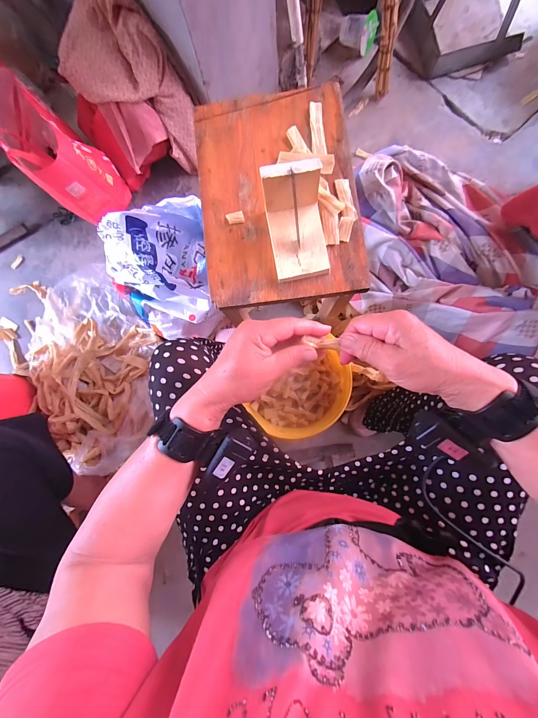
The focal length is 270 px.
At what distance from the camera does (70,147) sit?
0.639m

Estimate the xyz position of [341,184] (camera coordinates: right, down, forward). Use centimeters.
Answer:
(10.8, -26.1, 40.6)

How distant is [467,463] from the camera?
346mm

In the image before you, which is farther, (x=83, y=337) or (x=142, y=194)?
(x=142, y=194)

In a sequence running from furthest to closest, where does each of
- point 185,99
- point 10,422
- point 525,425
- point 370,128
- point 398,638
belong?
point 370,128, point 185,99, point 10,422, point 525,425, point 398,638

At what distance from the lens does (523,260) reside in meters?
0.577

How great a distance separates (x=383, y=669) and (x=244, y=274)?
0.409m

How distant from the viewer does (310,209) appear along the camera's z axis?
39.4cm

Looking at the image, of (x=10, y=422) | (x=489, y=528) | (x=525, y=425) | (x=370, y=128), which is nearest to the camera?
(x=525, y=425)

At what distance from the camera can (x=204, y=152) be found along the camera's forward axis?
0.428m

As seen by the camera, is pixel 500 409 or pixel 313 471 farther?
pixel 313 471

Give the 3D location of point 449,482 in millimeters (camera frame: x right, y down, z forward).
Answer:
(237, 161, 356)

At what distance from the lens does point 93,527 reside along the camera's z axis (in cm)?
25.3

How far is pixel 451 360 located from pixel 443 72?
1112 mm

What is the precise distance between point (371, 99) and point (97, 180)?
0.845 m

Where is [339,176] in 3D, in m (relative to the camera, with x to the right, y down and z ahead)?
(0.107, -0.276, 0.412)

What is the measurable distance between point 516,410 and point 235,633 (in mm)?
260

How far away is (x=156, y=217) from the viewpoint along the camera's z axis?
24.07 inches

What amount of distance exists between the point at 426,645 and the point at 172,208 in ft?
2.556

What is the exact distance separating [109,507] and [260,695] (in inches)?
7.50

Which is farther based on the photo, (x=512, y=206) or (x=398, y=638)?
(x=512, y=206)

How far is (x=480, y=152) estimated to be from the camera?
0.815m

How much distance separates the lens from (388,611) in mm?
191
